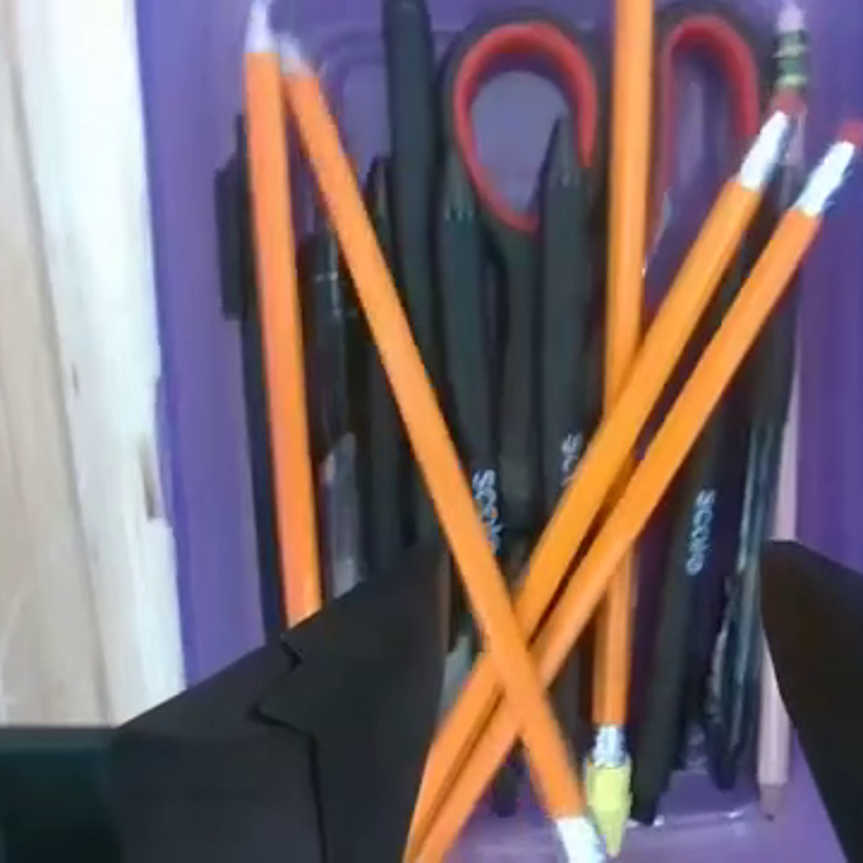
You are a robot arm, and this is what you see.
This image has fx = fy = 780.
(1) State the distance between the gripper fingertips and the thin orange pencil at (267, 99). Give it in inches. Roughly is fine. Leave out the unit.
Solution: 4
